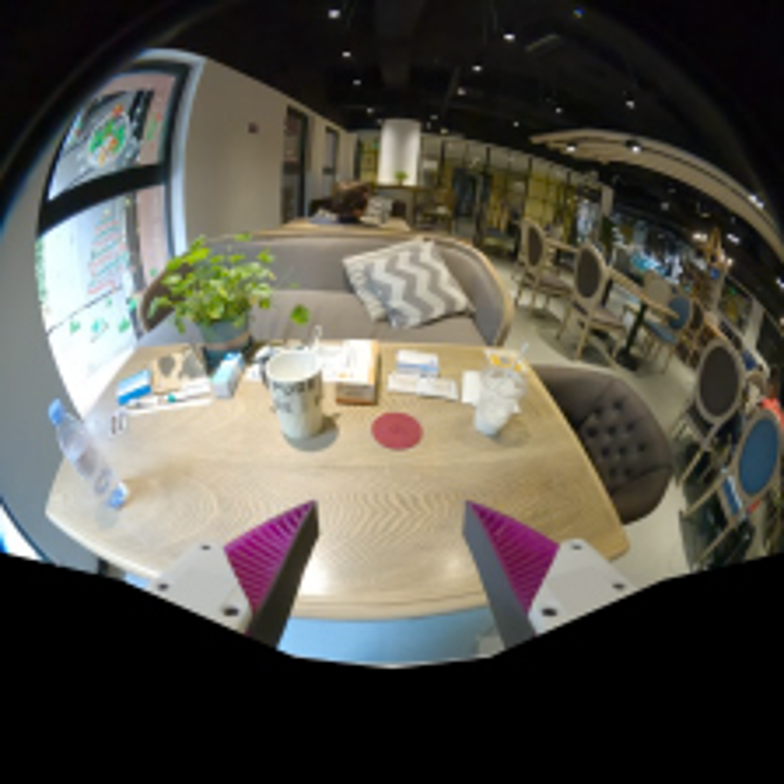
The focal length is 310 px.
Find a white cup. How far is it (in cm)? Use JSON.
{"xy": [292, 411], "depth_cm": 45.8}
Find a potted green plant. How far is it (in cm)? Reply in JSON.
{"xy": [215, 292], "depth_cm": 53.1}
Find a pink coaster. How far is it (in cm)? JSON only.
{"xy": [393, 432], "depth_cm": 54.1}
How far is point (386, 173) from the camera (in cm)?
413.0
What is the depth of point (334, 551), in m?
0.36
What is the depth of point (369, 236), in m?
1.47
